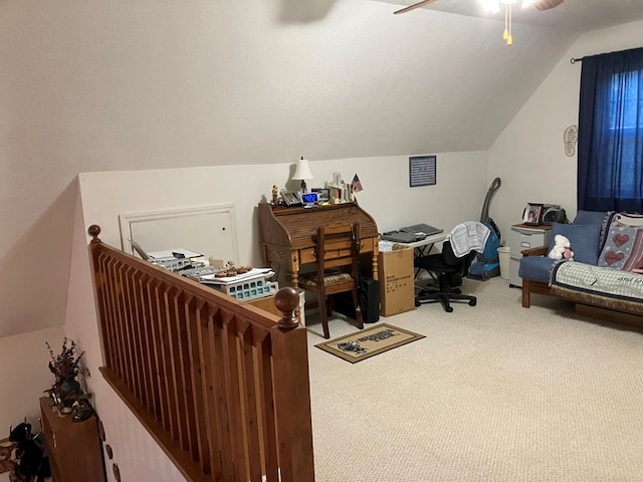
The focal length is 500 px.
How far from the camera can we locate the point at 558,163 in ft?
17.3

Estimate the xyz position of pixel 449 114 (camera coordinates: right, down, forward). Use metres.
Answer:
(1.23, -1.21, 4.80)

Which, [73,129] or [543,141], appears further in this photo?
[543,141]

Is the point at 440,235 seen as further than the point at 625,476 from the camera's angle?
Yes

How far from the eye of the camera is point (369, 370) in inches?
135

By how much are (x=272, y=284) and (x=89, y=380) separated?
1934mm

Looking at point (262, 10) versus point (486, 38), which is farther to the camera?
point (486, 38)

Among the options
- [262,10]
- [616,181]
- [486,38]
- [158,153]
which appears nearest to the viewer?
[262,10]

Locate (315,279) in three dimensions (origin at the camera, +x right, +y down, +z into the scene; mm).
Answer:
(-45, 317, 4086)

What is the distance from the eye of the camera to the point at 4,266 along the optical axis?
3307 millimetres

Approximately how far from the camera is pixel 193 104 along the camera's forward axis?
311 cm

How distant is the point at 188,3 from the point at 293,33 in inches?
27.8

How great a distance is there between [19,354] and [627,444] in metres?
4.36

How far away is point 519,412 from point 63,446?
9.92ft

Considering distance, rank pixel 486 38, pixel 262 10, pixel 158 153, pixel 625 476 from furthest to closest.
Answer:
pixel 486 38 → pixel 158 153 → pixel 262 10 → pixel 625 476

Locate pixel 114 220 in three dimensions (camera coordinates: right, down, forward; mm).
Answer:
(-1367, -136, 3287)

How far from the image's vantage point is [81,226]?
127 inches

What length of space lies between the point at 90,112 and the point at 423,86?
2642 mm

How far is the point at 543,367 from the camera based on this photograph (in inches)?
132

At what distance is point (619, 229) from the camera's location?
172 inches

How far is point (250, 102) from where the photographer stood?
335cm

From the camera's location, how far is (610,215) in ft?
14.9

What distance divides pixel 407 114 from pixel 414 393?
2.49 metres
